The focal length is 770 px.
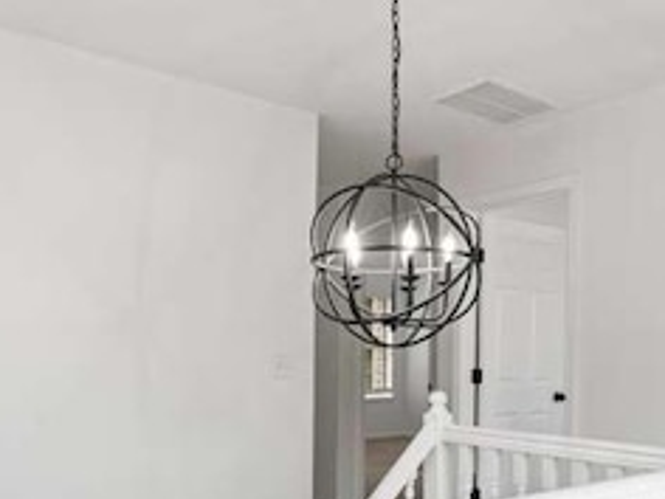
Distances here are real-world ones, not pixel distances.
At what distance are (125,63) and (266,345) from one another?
4.30ft

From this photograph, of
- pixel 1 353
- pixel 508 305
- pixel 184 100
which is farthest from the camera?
pixel 508 305

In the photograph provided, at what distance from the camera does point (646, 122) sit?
11.2ft

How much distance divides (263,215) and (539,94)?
1.37 meters

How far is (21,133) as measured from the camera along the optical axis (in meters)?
3.07

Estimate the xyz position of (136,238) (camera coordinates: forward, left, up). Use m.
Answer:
(3.30, 0.79, 0.02)

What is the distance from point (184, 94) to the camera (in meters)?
3.51

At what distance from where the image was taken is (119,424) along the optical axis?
3146 mm

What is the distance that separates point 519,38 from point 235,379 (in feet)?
6.07

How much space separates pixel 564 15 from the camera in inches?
111

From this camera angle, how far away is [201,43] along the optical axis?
3.16 meters

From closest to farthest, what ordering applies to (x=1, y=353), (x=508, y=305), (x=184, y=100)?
1. (x=1, y=353)
2. (x=184, y=100)
3. (x=508, y=305)

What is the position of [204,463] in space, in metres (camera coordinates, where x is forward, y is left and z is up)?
(3.34, 0.55, -0.95)

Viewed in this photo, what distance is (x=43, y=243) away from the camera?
3064 millimetres

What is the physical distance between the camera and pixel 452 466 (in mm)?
2593

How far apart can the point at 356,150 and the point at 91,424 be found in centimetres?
223

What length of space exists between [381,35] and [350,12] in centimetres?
21

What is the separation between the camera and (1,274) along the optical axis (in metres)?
2.96

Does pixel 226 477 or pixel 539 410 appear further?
pixel 539 410

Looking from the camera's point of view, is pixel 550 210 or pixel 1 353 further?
pixel 550 210

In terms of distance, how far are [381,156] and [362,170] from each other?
429 millimetres

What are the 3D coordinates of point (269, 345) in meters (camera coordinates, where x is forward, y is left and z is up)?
(3.63, 0.28, -0.47)

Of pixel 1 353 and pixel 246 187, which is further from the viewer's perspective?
pixel 246 187
